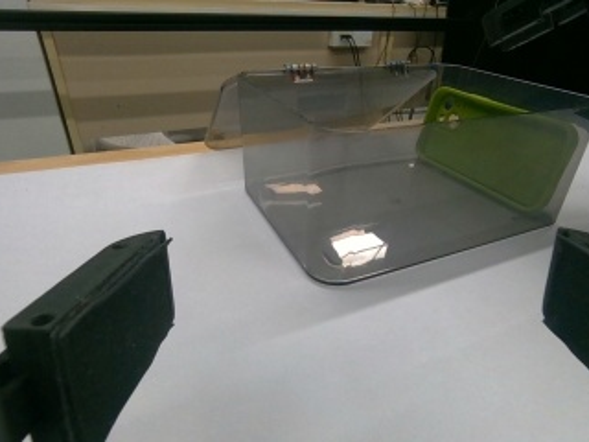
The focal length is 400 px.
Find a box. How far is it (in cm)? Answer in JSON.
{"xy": [411, 161], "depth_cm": 22.0}
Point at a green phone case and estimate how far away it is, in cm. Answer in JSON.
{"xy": [503, 148], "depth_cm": 24.8}
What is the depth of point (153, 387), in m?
0.18
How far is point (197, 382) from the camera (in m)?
0.18
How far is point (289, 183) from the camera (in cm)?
24.7
